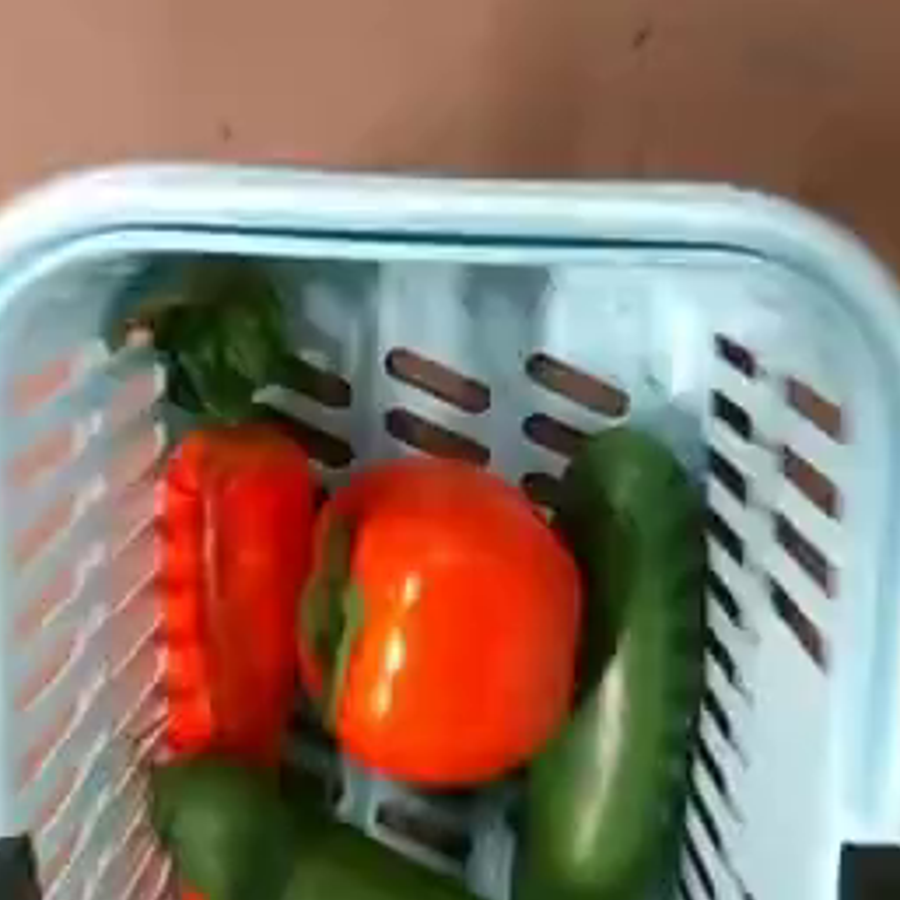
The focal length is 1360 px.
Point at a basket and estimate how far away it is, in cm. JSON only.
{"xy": [485, 320], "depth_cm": 39.8}
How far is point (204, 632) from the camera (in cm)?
37.3
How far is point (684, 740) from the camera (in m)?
0.390
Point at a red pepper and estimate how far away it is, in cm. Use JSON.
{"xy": [232, 481], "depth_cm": 36.8}
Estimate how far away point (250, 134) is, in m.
0.385
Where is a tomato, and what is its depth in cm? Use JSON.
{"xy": [442, 586], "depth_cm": 34.3}
